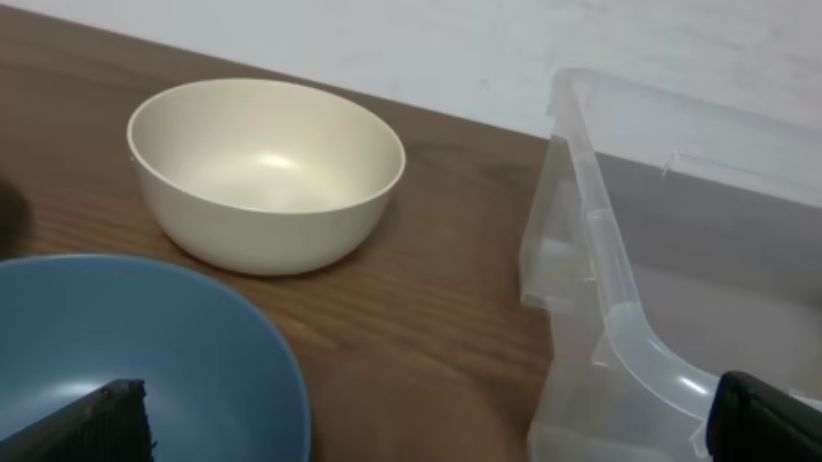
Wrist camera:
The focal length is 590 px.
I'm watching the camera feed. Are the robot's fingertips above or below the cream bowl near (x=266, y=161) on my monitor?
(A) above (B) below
B
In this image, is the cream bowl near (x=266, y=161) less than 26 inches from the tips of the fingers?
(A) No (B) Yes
B
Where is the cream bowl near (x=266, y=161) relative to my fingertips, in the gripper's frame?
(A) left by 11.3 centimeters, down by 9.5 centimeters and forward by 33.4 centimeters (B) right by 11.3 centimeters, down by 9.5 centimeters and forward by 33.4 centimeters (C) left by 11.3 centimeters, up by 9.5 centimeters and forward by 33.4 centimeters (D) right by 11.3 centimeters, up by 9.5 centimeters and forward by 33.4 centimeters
A
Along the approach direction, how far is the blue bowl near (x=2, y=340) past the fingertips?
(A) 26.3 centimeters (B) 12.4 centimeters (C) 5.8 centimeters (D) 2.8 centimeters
B
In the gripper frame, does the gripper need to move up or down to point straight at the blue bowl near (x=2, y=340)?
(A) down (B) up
A
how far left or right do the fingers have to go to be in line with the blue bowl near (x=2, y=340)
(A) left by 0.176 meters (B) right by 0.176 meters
A
